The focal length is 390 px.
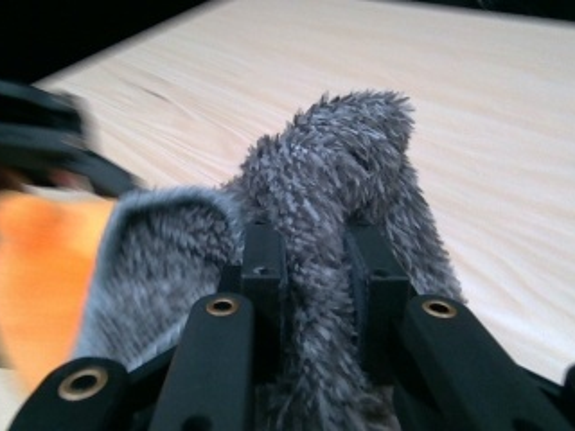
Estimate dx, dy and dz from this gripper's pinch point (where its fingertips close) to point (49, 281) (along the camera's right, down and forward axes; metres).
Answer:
(-0.078, 0.014, 0.006)

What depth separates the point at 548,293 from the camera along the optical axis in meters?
0.217

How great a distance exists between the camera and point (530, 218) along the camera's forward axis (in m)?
0.254

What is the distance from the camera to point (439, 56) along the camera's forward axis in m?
0.418

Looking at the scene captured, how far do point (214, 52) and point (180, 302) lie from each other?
1.584 feet

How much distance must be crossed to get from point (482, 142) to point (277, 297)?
29.3 centimetres

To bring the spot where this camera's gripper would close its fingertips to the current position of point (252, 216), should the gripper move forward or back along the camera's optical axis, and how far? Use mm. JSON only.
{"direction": "back", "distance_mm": 21}

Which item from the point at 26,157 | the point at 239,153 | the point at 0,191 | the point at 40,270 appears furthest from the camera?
the point at 239,153

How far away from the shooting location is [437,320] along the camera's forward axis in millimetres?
66

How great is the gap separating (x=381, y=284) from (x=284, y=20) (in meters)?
0.560

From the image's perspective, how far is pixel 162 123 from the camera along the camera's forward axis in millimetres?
397

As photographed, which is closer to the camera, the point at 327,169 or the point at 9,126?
the point at 327,169

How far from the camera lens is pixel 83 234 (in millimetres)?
125

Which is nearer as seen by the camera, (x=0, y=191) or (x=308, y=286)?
(x=308, y=286)

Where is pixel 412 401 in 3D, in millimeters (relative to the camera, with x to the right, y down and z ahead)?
(21, 31, 65)

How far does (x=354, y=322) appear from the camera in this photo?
8.1cm

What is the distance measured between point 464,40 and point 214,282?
455mm

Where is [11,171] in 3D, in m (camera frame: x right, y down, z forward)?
(-0.125, -0.020, 0.170)

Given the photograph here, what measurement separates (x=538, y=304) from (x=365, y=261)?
18.4 cm

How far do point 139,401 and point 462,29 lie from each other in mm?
516

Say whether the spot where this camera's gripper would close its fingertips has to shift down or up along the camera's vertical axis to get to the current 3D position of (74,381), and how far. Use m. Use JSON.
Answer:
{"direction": "down", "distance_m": 0.018}

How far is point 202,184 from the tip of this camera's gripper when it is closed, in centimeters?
22.1

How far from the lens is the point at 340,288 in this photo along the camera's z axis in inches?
3.27

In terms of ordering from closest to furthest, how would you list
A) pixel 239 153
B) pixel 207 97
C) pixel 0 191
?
pixel 0 191 → pixel 239 153 → pixel 207 97

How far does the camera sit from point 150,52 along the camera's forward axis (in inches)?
21.25

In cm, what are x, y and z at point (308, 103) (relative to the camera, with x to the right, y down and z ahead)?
(2.0, -11.0, 38.4)

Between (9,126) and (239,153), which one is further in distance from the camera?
(239,153)
